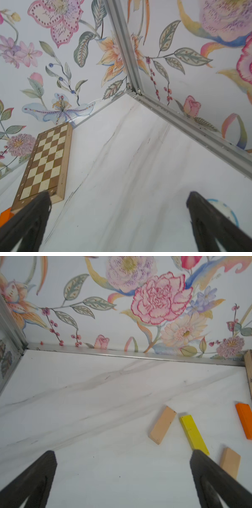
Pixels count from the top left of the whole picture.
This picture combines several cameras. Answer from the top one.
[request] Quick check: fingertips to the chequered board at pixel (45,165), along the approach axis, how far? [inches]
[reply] 8.8
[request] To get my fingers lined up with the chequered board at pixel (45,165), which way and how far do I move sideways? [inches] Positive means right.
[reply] -7.6
